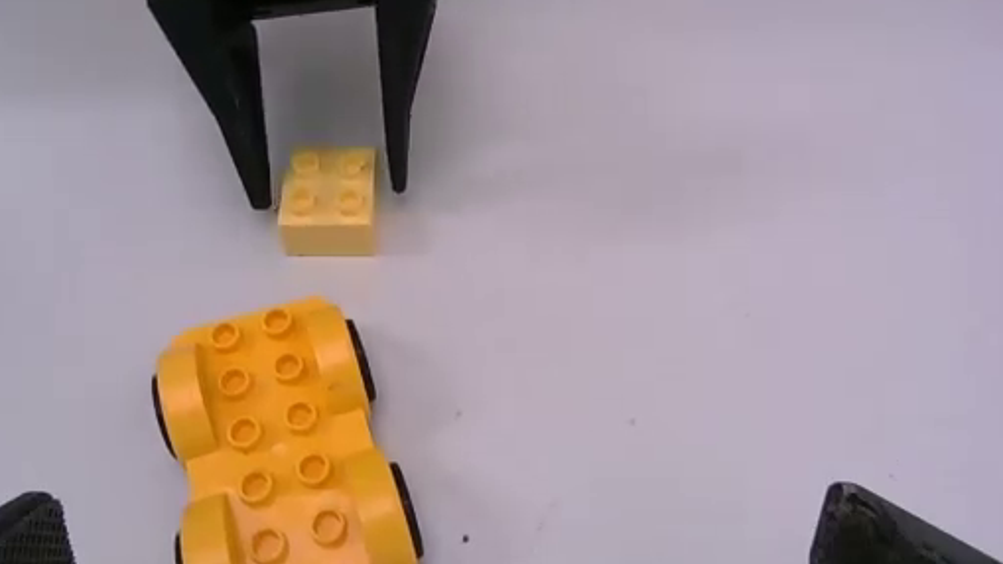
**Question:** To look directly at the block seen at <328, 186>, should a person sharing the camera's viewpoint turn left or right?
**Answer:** left

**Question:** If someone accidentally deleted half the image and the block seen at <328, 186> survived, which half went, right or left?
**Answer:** right

